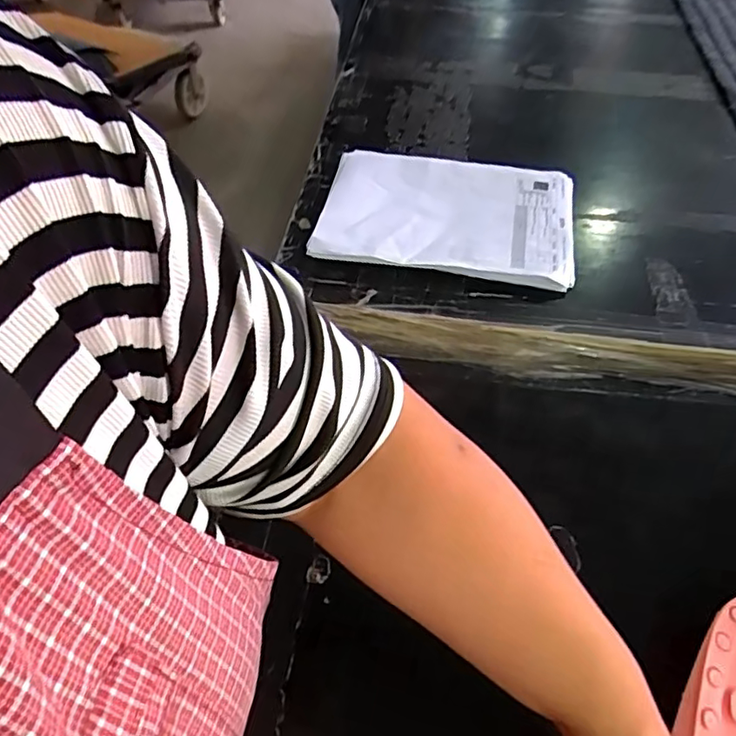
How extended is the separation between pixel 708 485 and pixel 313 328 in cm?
41.9

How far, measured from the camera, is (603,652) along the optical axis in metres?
0.310

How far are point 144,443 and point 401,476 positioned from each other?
13.9 centimetres

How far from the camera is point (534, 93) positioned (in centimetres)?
92.7

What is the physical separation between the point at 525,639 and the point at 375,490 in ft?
0.367

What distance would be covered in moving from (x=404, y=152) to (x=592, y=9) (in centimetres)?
58.6

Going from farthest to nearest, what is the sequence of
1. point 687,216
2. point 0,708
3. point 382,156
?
point 382,156 > point 687,216 > point 0,708

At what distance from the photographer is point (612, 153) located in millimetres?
809

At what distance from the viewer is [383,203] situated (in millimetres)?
737

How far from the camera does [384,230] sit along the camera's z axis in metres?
0.706

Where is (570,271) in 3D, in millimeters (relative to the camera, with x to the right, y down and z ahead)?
(223, -106, 651)

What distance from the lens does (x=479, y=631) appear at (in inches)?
12.48

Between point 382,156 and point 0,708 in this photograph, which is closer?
point 0,708

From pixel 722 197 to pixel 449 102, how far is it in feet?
1.307

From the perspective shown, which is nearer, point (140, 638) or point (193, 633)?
point (140, 638)

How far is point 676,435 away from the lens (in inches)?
21.40

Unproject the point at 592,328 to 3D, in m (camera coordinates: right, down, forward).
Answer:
(0.233, -0.041, 0.612)

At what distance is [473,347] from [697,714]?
0.353 m

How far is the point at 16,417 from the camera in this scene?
0.158 m

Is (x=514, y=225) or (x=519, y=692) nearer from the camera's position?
(x=519, y=692)

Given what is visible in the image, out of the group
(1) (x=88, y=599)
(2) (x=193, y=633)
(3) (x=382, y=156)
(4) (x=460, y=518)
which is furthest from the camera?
(3) (x=382, y=156)

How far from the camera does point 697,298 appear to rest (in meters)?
0.640

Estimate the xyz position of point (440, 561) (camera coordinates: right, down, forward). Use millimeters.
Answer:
(38, 101, 309)
